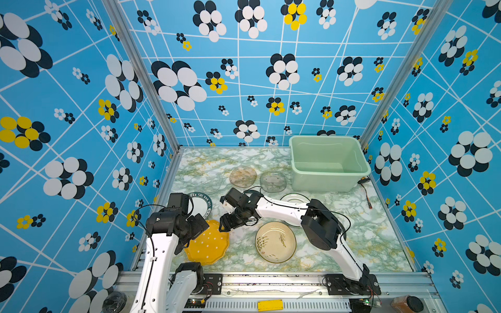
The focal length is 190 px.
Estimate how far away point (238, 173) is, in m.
1.104
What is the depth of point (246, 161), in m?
1.157
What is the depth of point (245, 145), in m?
1.272
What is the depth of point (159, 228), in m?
0.477
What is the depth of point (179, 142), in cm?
125.4
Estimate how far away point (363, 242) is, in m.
0.853
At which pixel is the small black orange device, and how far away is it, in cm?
(363, 180), 105.4 cm
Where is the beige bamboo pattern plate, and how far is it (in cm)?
(275, 242), 85.5 cm
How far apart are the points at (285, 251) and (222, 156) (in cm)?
64.9
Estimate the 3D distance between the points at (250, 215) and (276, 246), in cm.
27.2
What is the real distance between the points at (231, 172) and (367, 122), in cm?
84.8
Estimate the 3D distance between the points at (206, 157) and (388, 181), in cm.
101.9
